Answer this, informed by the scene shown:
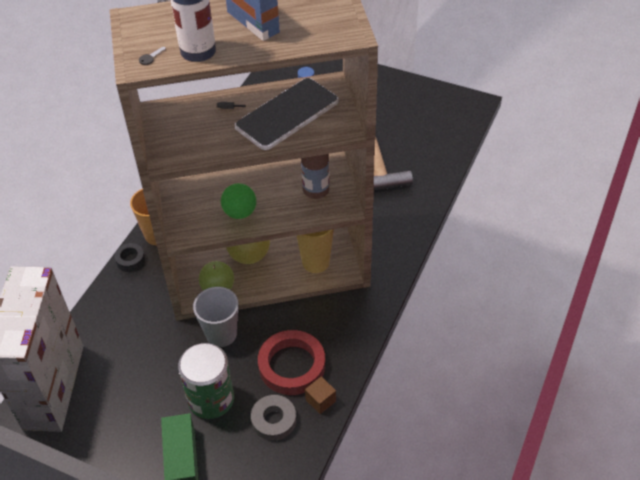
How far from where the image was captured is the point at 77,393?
146.0cm

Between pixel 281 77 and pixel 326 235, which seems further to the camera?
pixel 281 77

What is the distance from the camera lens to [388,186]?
5.636 feet

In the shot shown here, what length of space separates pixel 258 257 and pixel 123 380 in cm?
30.7

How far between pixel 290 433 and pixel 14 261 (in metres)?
1.62

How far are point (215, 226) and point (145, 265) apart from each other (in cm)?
24.6

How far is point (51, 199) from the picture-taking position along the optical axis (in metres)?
2.90

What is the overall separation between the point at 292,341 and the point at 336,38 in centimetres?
53.2

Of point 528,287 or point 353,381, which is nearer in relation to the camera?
point 353,381

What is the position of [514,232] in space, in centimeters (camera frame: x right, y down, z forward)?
(59.4, -2.3, 277.1)

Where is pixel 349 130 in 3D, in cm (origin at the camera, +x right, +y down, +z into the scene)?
(4.3, -16.0, 132.7)

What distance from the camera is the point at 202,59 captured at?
116.8 cm

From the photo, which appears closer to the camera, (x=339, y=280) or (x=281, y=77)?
(x=339, y=280)

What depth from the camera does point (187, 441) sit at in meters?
1.35

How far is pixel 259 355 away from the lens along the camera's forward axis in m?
1.47

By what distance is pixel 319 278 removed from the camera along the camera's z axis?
5.189 ft

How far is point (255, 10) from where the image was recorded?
1.17 metres
